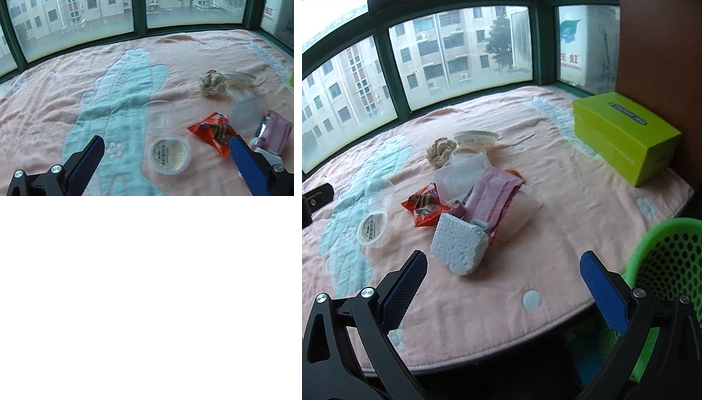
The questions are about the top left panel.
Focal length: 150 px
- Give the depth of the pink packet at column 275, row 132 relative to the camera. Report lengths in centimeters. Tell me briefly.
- Maybe 21.9 cm.
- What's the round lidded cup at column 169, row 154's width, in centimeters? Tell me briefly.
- Probably around 6.4 cm.
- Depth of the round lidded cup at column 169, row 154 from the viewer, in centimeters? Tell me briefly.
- That's 23.6 cm.
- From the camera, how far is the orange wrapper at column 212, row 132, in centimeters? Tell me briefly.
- The depth is 25.8 cm.
